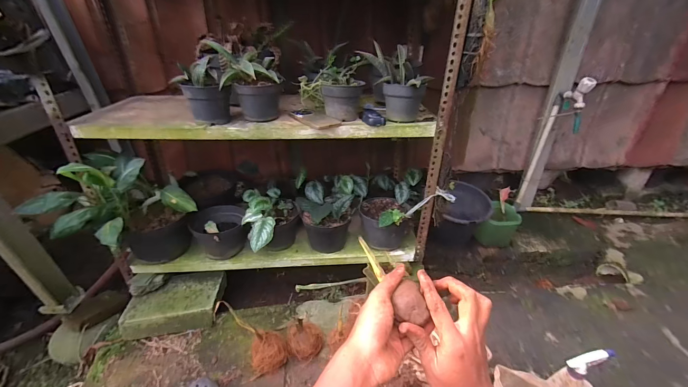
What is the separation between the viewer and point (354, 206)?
1016 mm

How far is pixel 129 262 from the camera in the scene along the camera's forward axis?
95.2 centimetres

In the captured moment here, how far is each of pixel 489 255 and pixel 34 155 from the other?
1.774m

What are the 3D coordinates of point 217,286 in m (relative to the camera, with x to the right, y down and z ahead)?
(-0.431, 0.315, 1.003)

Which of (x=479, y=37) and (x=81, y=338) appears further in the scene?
(x=81, y=338)

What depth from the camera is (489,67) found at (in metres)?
1.173

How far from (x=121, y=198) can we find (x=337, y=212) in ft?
1.959

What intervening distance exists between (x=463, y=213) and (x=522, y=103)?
518mm

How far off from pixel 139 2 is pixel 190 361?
116.1 centimetres

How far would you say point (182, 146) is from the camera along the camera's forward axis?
120.4 cm

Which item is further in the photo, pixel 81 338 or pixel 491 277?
pixel 491 277

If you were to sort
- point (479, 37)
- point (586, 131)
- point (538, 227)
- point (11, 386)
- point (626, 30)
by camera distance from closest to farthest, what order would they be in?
point (479, 37), point (11, 386), point (626, 30), point (586, 131), point (538, 227)

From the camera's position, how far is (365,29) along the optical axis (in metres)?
1.067

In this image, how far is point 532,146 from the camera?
129.0 cm

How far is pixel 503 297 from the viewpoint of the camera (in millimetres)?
1046

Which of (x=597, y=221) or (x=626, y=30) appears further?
(x=597, y=221)

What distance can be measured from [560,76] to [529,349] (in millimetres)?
1004

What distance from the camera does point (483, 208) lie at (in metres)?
1.237

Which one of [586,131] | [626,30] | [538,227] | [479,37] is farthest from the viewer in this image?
[538,227]

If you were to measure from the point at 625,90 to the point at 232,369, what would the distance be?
1.762m

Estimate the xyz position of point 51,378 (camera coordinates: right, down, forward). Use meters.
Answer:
(-0.861, 0.545, 0.871)

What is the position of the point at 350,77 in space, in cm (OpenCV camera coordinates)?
(1.8, -31.8, 80.7)

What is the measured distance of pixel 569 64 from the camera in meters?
1.128
